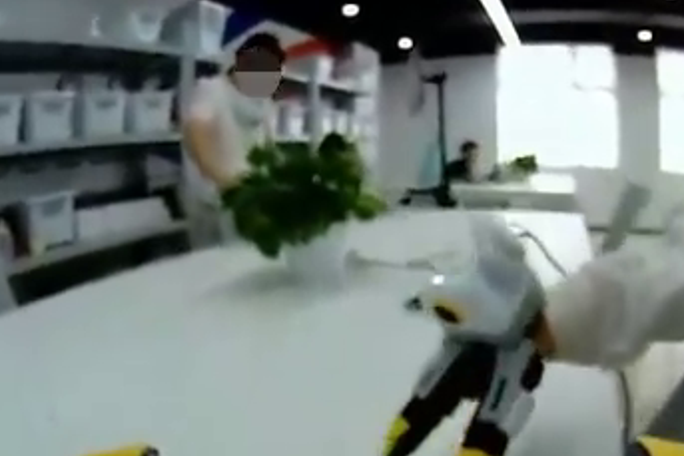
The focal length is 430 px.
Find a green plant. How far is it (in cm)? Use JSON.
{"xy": [296, 192], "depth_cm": 83.7}
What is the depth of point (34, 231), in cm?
162.7
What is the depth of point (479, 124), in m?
5.125
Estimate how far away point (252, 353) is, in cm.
58.3
